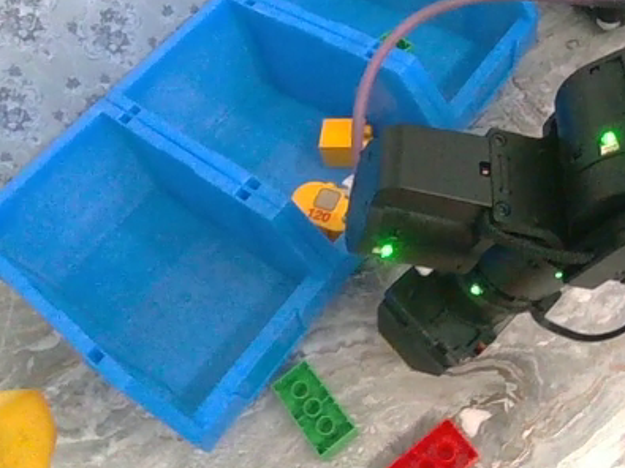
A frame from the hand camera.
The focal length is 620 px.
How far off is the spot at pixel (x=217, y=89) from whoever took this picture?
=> approx. 596 mm
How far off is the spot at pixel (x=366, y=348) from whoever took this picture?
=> approx. 486 mm
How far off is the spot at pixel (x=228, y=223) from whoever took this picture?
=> approx. 525 mm
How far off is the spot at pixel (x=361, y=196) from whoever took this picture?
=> approx. 295 mm
